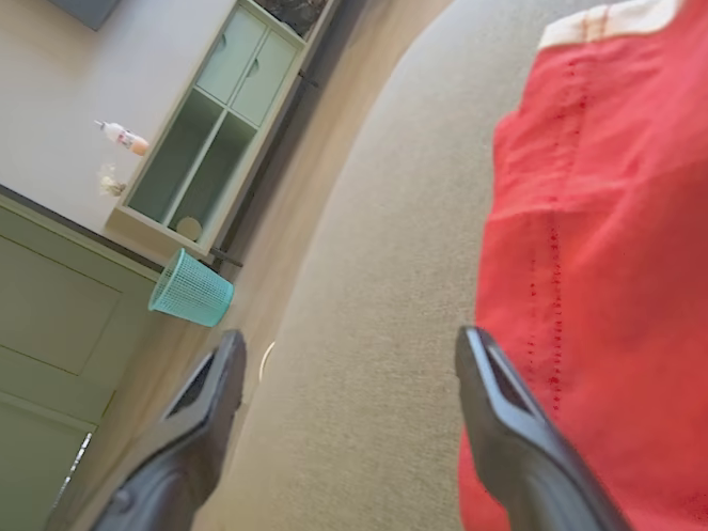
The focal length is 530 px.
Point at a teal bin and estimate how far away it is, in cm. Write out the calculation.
Pixel: (194, 292)
Endpoints: (181, 318), (205, 267)
Span in pixels = √((205 − 181)² + (318 − 267)²) = 56 px
Actual span ≈ 21.0 cm
Depth = focal length × actual span ÷ span in pixels = 530 × 21.0 ÷ 56 = 198.8 cm
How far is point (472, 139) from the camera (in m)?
0.277
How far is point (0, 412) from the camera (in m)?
2.725
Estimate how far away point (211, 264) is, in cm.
212.9
